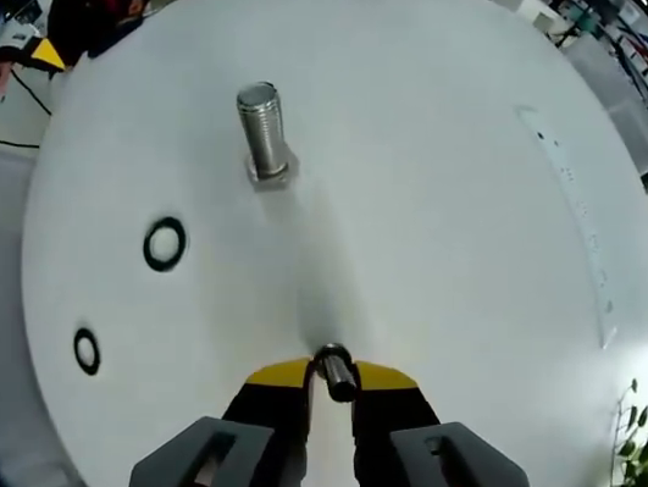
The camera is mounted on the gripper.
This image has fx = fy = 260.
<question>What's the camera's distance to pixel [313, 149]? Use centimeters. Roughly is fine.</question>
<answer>16 cm</answer>
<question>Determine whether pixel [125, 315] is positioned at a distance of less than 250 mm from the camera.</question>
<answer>yes</answer>
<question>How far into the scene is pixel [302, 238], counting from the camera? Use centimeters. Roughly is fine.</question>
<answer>15 cm</answer>
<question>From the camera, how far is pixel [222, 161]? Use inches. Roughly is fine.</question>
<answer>6 in</answer>
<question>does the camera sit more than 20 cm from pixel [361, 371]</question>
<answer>no</answer>
